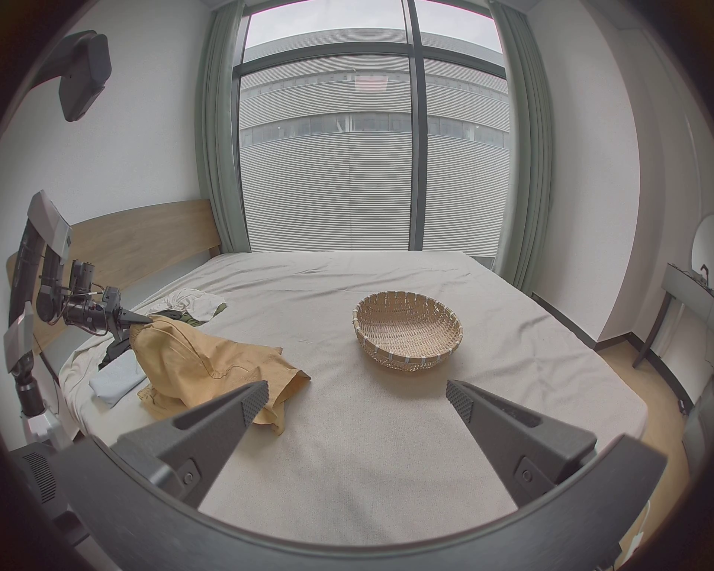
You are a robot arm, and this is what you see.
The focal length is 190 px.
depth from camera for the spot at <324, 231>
It's 1472 mm away.
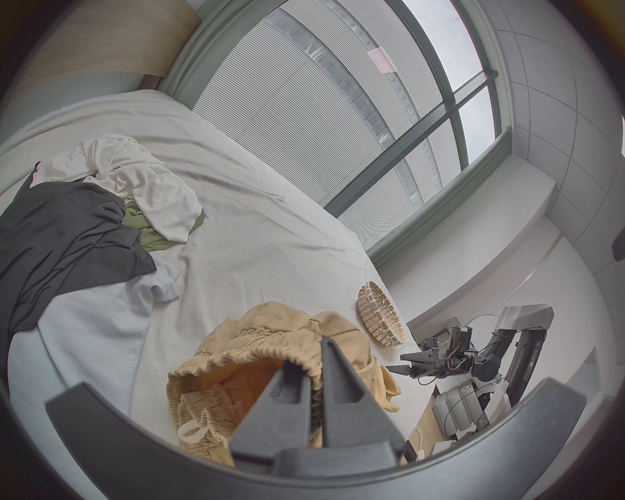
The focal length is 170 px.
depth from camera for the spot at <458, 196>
It's 1534 mm away.
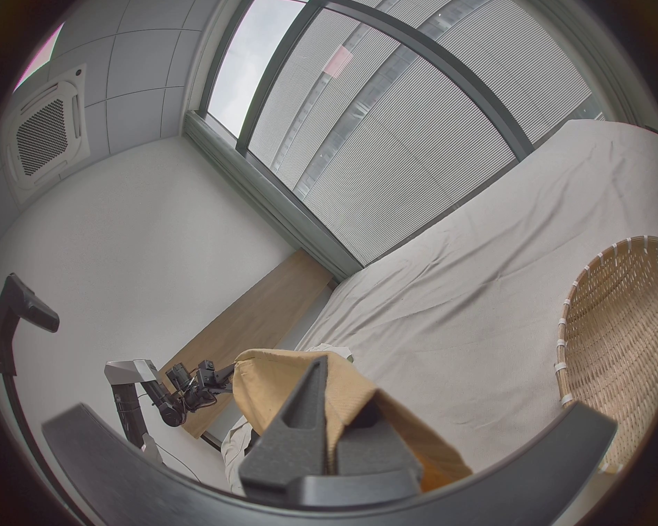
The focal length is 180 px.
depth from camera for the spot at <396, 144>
It's 926 mm away.
